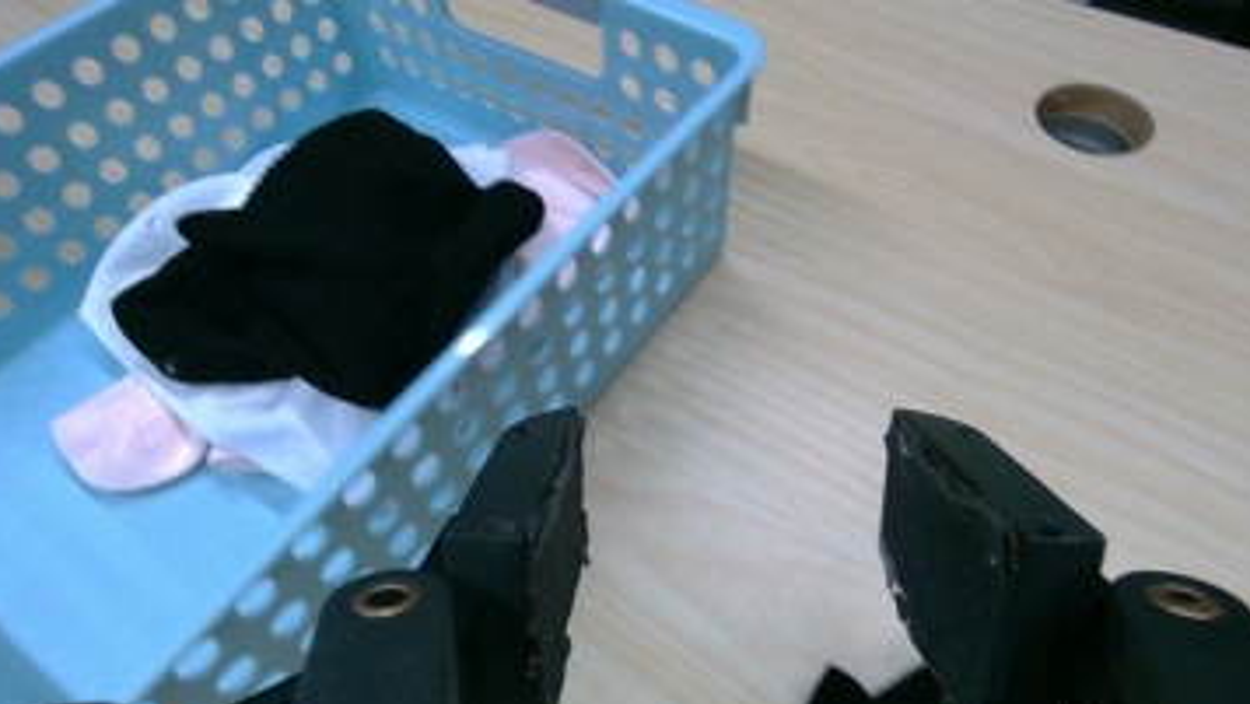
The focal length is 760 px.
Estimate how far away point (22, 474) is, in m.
0.255
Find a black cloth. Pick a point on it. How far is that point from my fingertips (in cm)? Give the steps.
Where the fingertips would meet: at (727, 464), depth: about 11.2 cm
Black cloth: at (320, 288), depth: about 21.4 cm
Ahead = object depth - fingertip depth = 21.4 - 11.2 = 10.2 cm
Right of the fingertips: about -10.7 cm
Down from the fingertips: about -4.3 cm
Straight-line distance = sqrt(ahead^2 + right^2 + down^2) = sqrt(10.2^2 + (-10.7)^2 + (-4.3)^2) = 15.4 cm
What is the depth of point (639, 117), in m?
0.274
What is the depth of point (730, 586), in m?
0.227
